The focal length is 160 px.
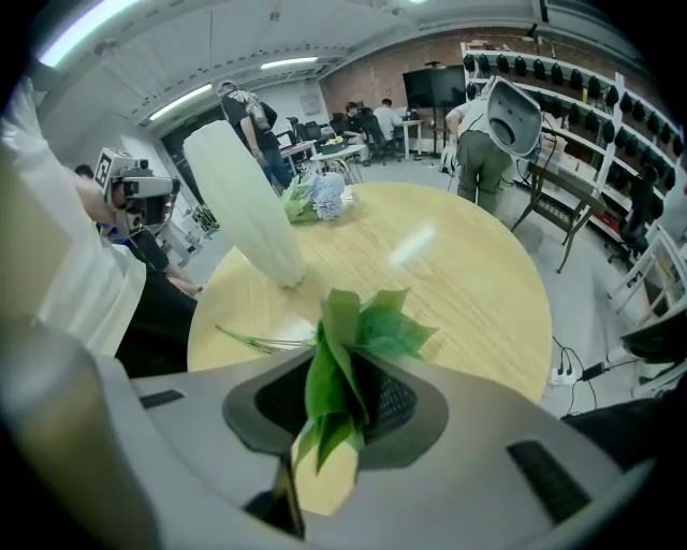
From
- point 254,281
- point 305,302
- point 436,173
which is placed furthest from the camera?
point 436,173

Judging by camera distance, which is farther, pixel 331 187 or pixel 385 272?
pixel 331 187

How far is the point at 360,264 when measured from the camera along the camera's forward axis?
23.0 cm

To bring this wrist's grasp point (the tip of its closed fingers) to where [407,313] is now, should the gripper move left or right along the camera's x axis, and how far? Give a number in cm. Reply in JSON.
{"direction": "right", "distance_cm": 7.9}

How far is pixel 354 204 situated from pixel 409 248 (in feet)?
0.599

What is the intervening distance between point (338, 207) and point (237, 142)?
214 mm

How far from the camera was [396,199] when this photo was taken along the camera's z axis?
1.086ft

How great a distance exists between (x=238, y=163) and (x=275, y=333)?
0.621ft

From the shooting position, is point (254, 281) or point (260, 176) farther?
point (254, 281)

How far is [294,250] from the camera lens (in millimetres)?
202

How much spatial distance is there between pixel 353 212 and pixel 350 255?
128 millimetres

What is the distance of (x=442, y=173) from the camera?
2054 millimetres

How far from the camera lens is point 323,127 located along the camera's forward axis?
13.579 feet

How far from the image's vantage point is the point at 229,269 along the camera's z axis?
0.312 meters

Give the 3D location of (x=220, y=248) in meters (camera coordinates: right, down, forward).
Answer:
(-1.762, -0.280, 2.018)

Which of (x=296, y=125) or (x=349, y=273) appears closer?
(x=349, y=273)

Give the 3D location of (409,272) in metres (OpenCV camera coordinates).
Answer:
(0.088, 0.006, 0.203)

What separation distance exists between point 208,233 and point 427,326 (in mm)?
3522

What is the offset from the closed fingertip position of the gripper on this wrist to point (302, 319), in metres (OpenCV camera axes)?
(-0.043, 0.011, 0.087)

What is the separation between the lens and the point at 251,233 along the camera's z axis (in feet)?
0.487

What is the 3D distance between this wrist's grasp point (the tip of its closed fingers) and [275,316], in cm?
13.0

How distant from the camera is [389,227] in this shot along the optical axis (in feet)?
0.891

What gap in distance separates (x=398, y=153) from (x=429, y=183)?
5.120ft

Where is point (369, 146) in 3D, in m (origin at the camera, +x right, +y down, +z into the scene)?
(0.544, -2.395, 2.736)

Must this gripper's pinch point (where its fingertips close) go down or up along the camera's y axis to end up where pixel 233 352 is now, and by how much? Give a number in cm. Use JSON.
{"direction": "down", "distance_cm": 6.2}

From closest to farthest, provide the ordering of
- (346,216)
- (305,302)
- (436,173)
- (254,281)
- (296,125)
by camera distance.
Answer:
(305,302)
(254,281)
(346,216)
(436,173)
(296,125)

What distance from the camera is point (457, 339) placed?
0.446 feet
